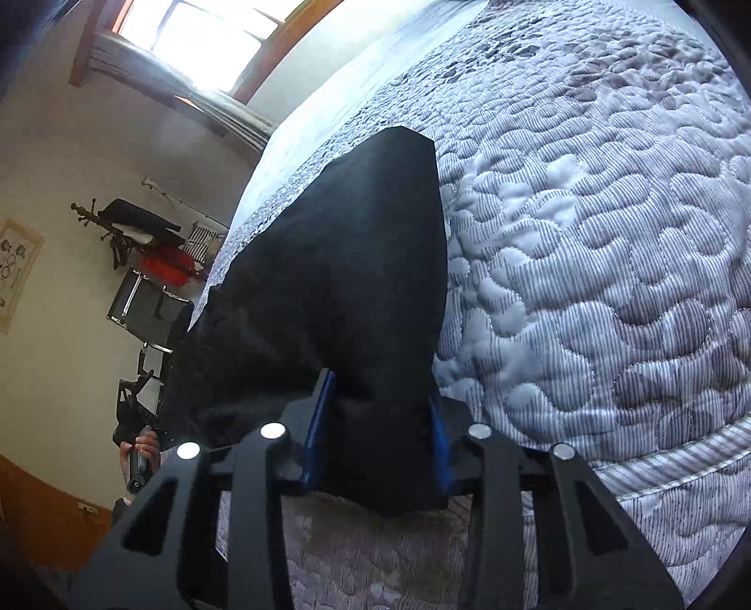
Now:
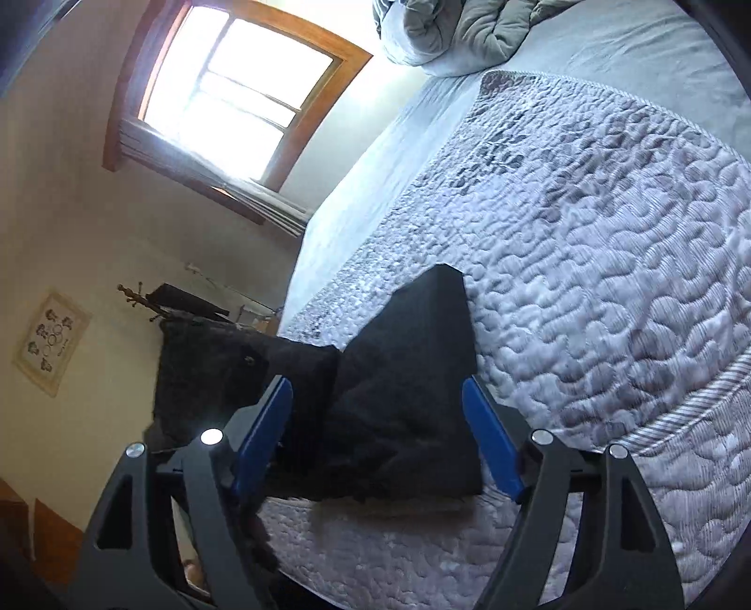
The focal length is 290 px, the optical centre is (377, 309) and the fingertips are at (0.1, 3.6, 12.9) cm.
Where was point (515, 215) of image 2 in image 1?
[526, 92]
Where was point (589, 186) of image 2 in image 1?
[635, 78]
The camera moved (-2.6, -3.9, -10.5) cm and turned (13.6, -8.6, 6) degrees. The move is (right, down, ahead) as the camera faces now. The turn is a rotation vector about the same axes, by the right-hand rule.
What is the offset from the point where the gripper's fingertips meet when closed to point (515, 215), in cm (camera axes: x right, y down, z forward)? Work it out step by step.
Same point in image 1: (526, 92)
Lens distortion: too large to triangulate
Depth by eye ≈ 27.5 cm
Right of the camera ≈ 14.8 cm
Down from the camera ≈ -10.2 cm
Offset = (right, down, depth) - fingertips = (14.8, -10.2, 27.5) - (0.1, 3.6, 12.9) = (14.7, -13.8, 14.6) cm
Between the fingers? no
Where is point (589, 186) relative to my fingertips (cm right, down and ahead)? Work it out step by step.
Same point in image 1: (635, 78)
Lens distortion: too large to triangulate
Depth by eye ≈ 19.4 cm
Right of the camera ≈ 19.5 cm
Down from the camera ≈ -11.3 cm
Offset = (right, down, depth) - fingertips = (19.5, -11.3, 19.4) - (0.1, 3.6, 12.9) = (19.4, -14.9, 6.5) cm
Between the fingers? no
